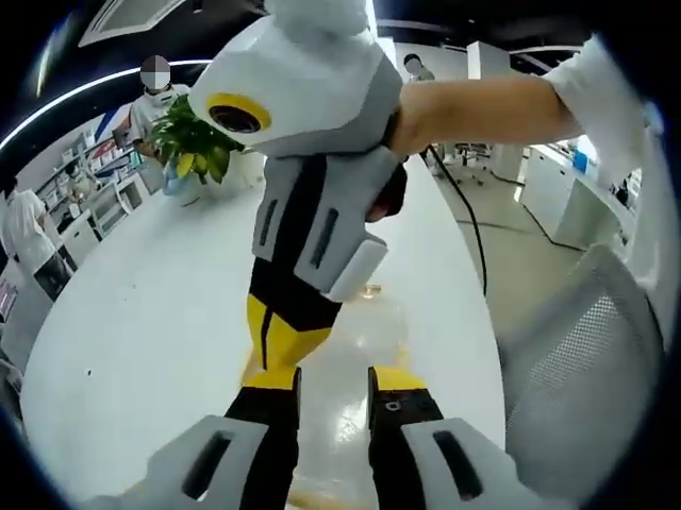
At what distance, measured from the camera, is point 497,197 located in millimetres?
2276

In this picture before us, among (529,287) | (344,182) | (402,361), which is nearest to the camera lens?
(344,182)

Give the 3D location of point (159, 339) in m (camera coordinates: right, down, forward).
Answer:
(-0.255, 0.110, 0.235)

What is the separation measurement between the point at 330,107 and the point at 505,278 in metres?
1.807

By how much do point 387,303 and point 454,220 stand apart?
25.4cm

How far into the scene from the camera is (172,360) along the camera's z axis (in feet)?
0.698

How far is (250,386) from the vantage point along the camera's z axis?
8.2 centimetres

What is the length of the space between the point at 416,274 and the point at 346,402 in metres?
0.193

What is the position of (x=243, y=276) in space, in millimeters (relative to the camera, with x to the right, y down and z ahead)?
(-141, 21, 320)

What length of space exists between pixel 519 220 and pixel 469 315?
8.425ft

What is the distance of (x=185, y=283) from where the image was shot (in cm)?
31.8

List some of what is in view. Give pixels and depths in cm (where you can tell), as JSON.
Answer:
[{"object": "white table", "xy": [160, 319], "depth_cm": 26.2}, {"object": "clear plastic container", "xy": [367, 341]}, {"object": "potted plant", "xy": [197, 142], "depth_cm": 39.9}, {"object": "grey mesh chair", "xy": [592, 383]}, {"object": "floor", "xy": [468, 230], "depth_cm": 176.9}]

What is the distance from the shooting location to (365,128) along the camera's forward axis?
0.239 ft

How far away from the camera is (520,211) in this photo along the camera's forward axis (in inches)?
78.80

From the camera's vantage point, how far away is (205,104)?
6.1cm

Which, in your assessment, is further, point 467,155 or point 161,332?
point 467,155

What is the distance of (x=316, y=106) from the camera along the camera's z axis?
0.062 m

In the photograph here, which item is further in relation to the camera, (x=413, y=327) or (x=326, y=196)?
(x=413, y=327)
